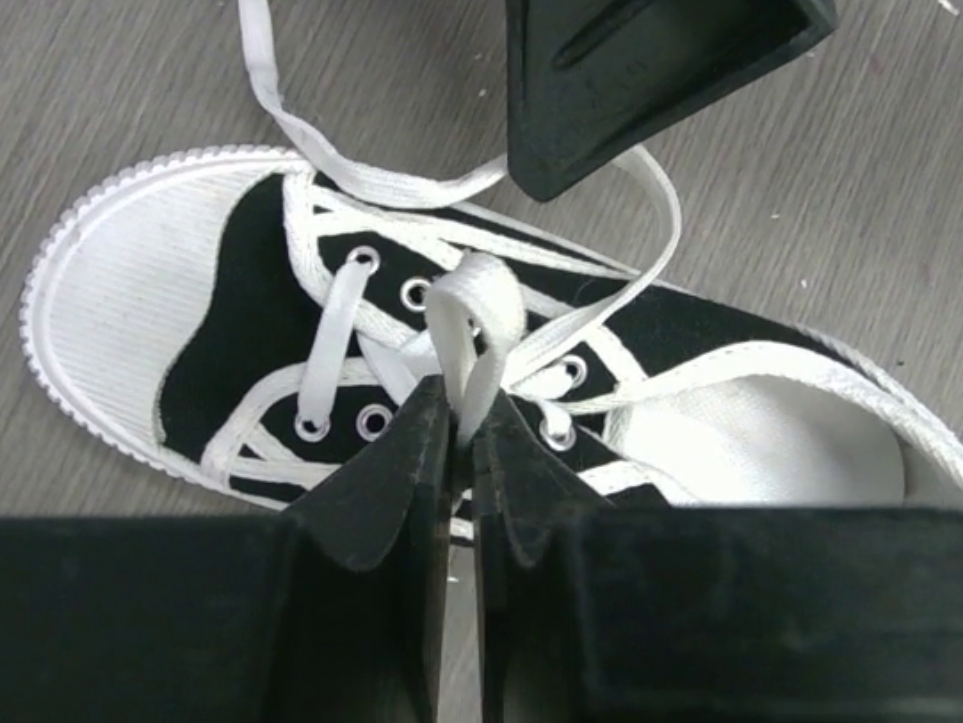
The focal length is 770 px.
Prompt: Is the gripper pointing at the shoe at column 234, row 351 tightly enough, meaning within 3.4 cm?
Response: no

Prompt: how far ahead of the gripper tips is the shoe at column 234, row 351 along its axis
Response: approximately 3.0 cm

